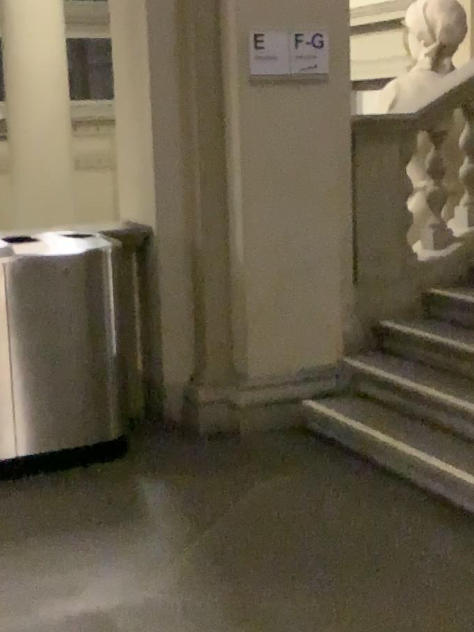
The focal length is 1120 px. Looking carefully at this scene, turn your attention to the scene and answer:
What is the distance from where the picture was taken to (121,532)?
166 inches

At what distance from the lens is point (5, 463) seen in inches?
195

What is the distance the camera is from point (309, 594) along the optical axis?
11.9 ft

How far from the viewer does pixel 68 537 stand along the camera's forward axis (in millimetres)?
4177

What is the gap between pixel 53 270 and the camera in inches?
192
